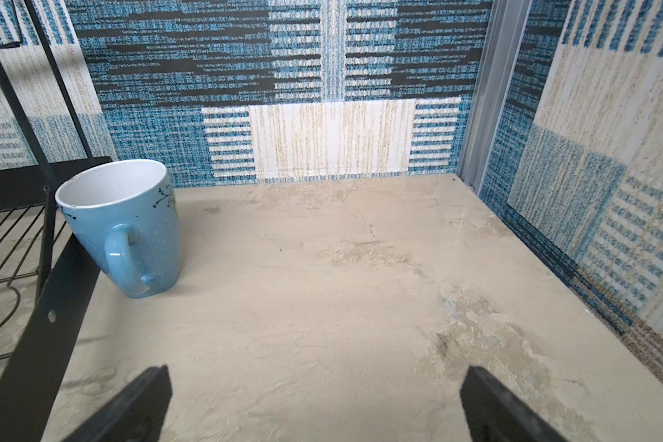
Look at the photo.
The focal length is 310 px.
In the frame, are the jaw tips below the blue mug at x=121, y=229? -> Yes.
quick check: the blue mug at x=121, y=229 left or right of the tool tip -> The blue mug at x=121, y=229? left.
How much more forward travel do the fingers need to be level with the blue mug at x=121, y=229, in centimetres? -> That'd be 14.0 cm.
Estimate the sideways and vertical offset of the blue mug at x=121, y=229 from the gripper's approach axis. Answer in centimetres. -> Move the gripper 15.0 cm left and 2.5 cm down.
